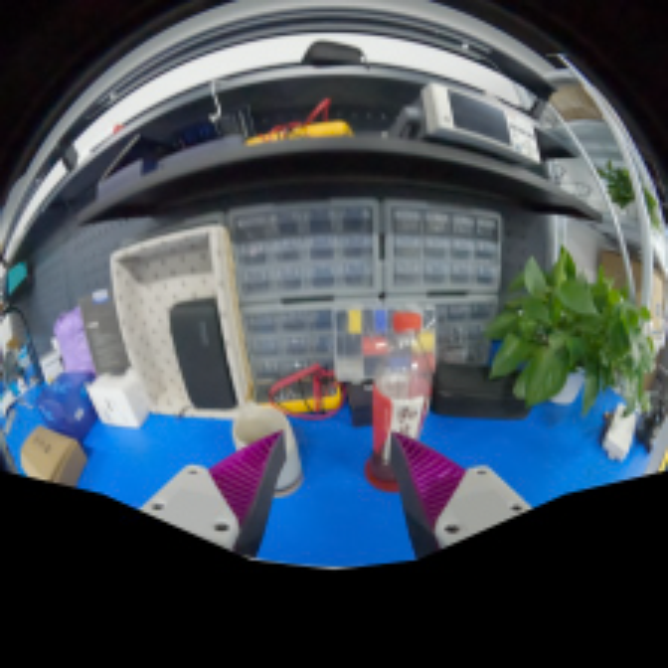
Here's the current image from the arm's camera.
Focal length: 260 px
Input: Does the photo show a blue table?
Output: yes
Input: At what distance from the camera does the spot at column 475, row 275 appear? Use centimeters. Leave out the unit.
Output: 48.8
Input: What distance is the plastic bottle from the camera at? Use centimeters. Leave out the unit. Not visible? Then just say absent.
Output: 24.8
Input: Locate a white box-like appliance with one point. Not visible? Then just say absent.
Output: column 120, row 401
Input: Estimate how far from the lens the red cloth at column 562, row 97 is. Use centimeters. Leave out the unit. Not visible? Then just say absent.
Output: absent
Input: Checking: how far is the spot at column 222, row 362 from my camera right now? Use centimeters. Leave out the unit.
Output: 42.0
